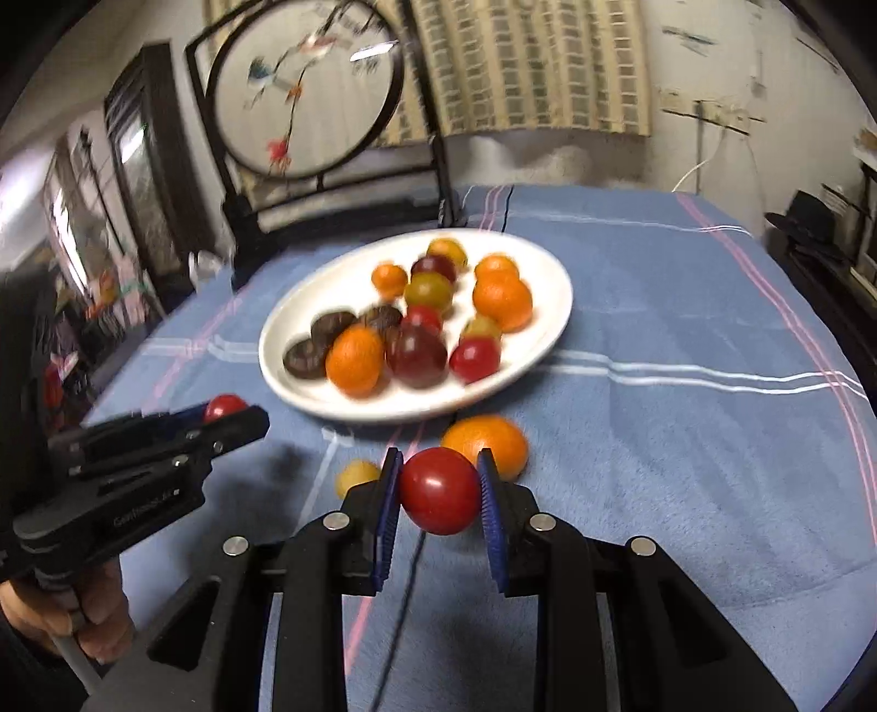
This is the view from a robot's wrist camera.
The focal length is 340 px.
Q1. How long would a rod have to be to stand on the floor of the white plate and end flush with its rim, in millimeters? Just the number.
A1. 32

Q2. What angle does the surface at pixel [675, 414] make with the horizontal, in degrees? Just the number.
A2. 0

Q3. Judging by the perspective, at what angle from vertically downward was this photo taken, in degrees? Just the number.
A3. 50

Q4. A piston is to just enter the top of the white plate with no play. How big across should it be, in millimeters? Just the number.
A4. 246

